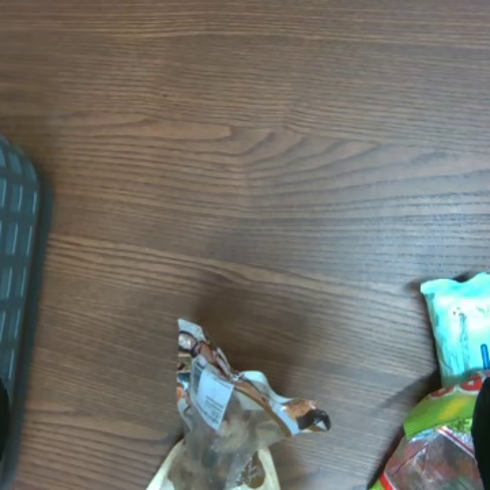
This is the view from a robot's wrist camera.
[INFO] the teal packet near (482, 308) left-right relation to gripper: right
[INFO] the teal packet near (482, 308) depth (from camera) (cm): 32.4
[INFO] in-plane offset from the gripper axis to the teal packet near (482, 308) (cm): right 18.3 / down 11.1
